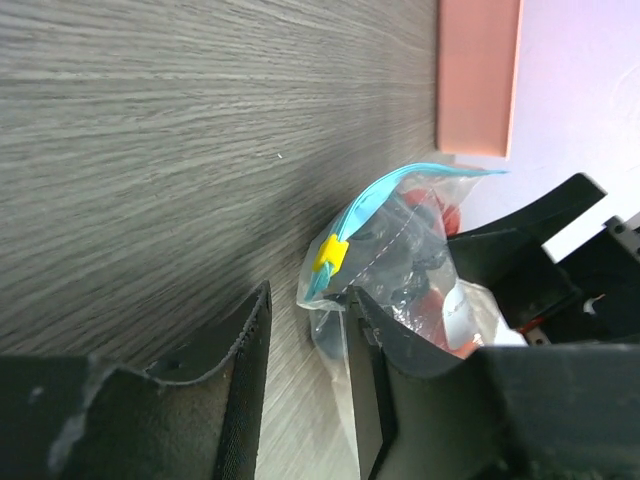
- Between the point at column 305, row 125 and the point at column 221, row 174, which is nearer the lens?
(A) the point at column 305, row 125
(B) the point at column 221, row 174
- (B) the point at column 221, row 174
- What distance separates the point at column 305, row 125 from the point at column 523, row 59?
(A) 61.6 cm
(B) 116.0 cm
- (A) 61.6 cm
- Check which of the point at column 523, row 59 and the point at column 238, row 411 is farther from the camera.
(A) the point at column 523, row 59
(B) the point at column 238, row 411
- (A) the point at column 523, row 59
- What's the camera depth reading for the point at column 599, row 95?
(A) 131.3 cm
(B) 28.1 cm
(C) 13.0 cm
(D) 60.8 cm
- (D) 60.8 cm
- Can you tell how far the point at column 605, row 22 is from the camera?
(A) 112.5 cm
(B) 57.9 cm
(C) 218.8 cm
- (B) 57.9 cm
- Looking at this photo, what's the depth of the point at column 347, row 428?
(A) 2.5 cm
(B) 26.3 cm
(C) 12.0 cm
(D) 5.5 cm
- (B) 26.3 cm
